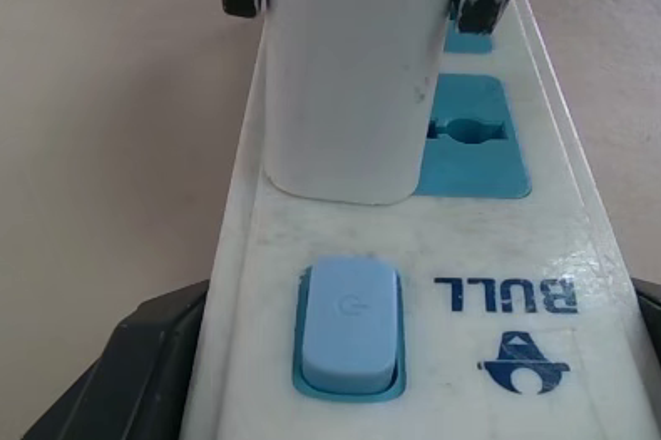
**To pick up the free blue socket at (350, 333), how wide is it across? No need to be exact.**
0.01 metres.

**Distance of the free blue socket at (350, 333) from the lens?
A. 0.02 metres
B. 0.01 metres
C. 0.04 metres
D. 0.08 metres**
D

